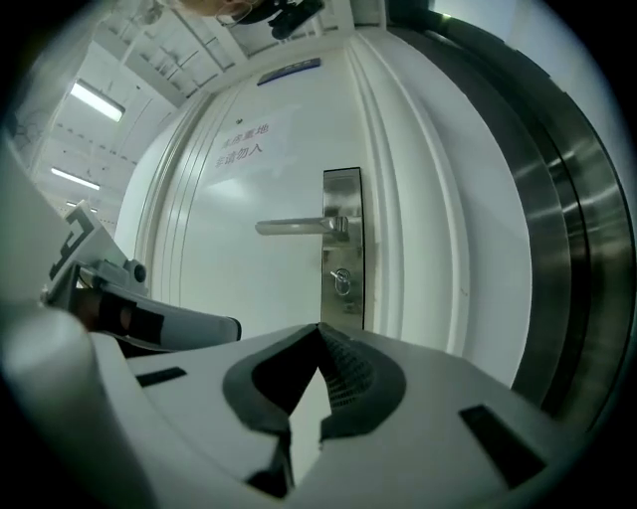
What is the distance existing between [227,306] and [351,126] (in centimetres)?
48.7

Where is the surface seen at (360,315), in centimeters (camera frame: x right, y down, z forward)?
(6.3, 9.5, 21.0)

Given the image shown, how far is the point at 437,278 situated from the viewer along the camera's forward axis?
156 mm

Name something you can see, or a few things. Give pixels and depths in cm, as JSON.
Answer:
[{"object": "straight steel lever handle", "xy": [294, 228], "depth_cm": 20.1}, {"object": "tall brushed-steel plate", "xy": [343, 200], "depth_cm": 24.8}, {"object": "small silver key", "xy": [340, 283], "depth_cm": 22.5}, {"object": "white door", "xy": [250, 289], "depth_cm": 28.0}]

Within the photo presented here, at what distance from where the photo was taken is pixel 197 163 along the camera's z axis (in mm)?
427

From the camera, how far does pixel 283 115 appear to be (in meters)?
0.340

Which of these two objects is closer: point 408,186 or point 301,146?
point 408,186

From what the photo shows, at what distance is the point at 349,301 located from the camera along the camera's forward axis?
21.7 centimetres

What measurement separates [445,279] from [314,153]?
32.6cm

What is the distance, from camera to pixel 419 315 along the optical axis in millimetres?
161

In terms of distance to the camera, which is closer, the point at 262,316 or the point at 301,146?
the point at 262,316

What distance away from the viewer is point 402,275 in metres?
0.181

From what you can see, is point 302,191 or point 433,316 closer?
point 433,316

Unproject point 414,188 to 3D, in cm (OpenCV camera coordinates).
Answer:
(13.7, -9.1, 18.4)

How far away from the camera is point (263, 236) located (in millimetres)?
289

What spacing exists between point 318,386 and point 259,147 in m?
0.555

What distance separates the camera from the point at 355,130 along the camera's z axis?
0.271 meters

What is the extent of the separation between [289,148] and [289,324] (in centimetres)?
37.7
